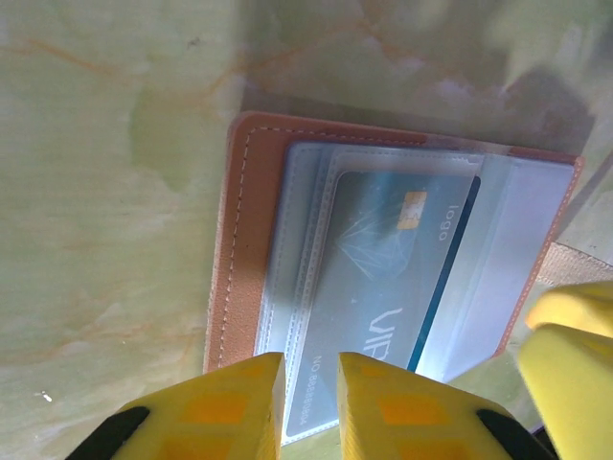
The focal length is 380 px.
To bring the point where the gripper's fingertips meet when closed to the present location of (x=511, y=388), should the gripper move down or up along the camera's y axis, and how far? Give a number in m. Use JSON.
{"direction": "down", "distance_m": 0.078}

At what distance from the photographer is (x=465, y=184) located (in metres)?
0.112

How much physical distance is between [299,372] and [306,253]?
0.124ft

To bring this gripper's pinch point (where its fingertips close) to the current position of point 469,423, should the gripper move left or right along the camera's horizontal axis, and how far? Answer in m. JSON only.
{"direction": "right", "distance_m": 0.025}

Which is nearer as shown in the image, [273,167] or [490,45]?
[273,167]

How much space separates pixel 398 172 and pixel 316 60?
0.034 metres

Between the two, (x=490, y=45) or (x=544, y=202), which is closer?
(x=490, y=45)

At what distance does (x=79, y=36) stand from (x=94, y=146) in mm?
18

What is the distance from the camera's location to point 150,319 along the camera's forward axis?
8.9 cm

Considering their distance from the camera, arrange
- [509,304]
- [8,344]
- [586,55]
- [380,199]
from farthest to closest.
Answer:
[509,304] → [586,55] → [380,199] → [8,344]

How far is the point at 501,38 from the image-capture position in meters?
0.113

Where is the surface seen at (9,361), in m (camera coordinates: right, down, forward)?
(-0.060, 0.027, 0.076)

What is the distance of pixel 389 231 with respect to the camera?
0.337 ft

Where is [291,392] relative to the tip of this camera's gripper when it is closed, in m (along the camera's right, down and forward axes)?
(-0.005, 0.018, 0.015)

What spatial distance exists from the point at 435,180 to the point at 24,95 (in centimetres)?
9.3

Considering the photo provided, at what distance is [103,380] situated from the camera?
89 mm

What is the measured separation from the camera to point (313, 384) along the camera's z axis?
113 millimetres

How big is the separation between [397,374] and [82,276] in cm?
6.8

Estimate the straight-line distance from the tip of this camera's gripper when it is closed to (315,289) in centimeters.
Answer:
1.4

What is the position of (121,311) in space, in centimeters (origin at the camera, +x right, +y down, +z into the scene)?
(-4.2, 1.9, 8.4)

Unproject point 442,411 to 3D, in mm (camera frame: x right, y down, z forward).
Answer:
(24, 31, 65)

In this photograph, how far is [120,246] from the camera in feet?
0.257

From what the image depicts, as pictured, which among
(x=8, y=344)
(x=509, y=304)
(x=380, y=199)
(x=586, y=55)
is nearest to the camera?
(x=8, y=344)

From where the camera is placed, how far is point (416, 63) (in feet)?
0.327

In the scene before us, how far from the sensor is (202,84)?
0.074m

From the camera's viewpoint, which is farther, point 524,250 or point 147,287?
point 524,250

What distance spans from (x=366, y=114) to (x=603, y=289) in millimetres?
92
